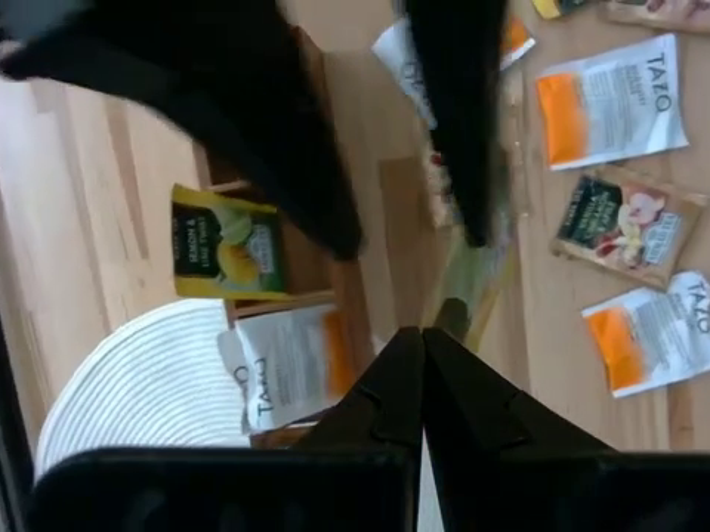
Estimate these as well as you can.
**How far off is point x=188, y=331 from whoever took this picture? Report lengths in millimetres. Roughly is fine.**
365 mm

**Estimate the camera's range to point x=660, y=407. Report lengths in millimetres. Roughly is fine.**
304 mm

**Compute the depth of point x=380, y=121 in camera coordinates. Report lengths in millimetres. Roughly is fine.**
317 mm

